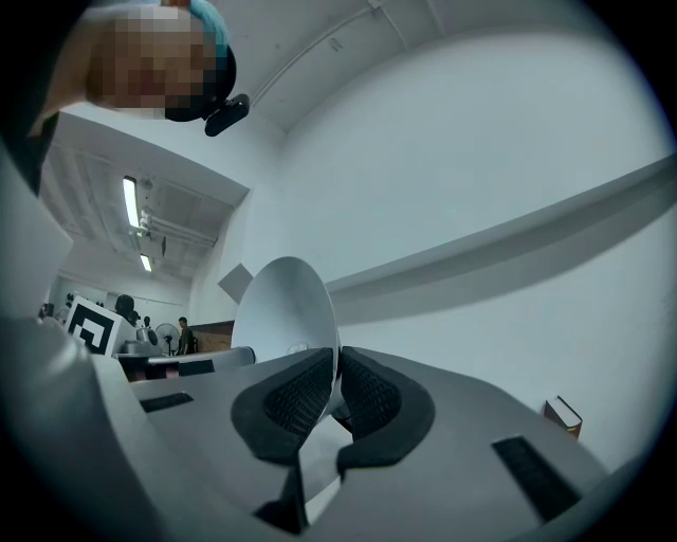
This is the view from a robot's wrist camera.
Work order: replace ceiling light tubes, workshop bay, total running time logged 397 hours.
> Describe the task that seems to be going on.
The gripper seems to be holding or handling a round, white, plate-like object.
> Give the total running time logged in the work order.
The total running time logged is 397 hours.
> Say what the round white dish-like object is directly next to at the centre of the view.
The round white dish-like object is next to the tips of the black gripper fingers.
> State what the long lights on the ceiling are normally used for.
They are normally used to light up the room.
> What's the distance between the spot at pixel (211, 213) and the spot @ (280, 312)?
Approximately 3.153 meters
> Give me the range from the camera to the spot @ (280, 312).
Approximately 0.159 meters
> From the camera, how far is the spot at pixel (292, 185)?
Approximately 0.881 meters
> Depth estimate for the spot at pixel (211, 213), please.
Approximately 2.262 meters
